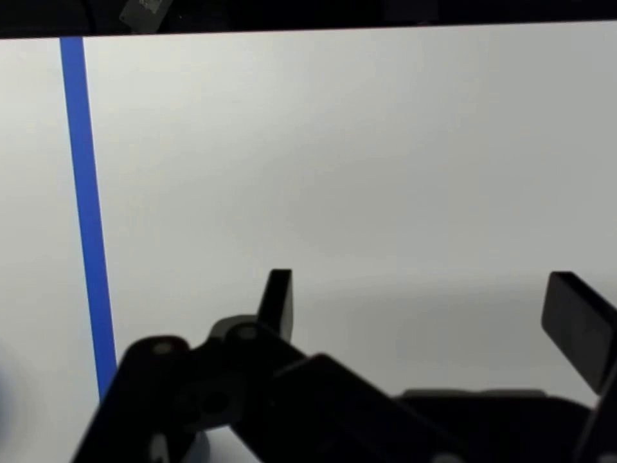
Checking: how far is point x=539, y=200 from my camera right now? -> about 50.3 centimetres
What's the depth to point x=339, y=107? -> about 49.3 centimetres
What's the distance to point x=393, y=110 from the camera position? -> about 49.2 centimetres
